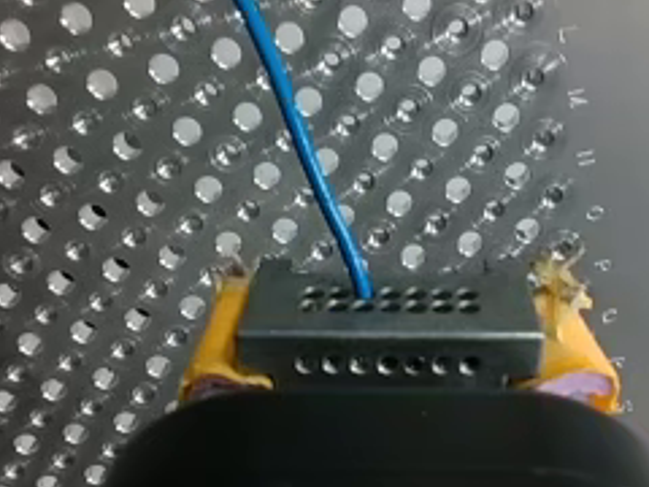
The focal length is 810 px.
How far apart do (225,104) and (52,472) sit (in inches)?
6.41

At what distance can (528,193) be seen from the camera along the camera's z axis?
0.972 ft

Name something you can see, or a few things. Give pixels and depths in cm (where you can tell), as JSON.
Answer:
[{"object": "blue cable", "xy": [290, 98]}, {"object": "perforated table", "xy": [20, 196], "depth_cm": 28.4}, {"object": "black connector", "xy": [390, 328], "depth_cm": 10.9}]

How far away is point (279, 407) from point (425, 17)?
0.676ft

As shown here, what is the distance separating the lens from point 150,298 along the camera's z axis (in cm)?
30.4

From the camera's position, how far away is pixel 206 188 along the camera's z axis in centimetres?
29.0

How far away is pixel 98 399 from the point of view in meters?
0.313

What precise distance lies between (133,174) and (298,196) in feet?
0.183

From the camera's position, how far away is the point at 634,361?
1.056ft

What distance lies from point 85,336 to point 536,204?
17.4 centimetres

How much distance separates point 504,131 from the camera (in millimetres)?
287

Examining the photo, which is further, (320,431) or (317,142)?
(317,142)

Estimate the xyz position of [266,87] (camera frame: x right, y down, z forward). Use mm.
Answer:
(-19, -51, 272)

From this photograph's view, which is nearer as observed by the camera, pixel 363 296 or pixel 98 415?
pixel 363 296

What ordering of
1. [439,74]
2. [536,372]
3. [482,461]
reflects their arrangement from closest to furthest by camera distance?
1. [482,461]
2. [536,372]
3. [439,74]

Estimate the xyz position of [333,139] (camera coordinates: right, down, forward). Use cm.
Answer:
(0.3, -3.6, 28.3)

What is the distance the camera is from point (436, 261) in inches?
12.18

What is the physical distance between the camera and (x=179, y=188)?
0.945ft
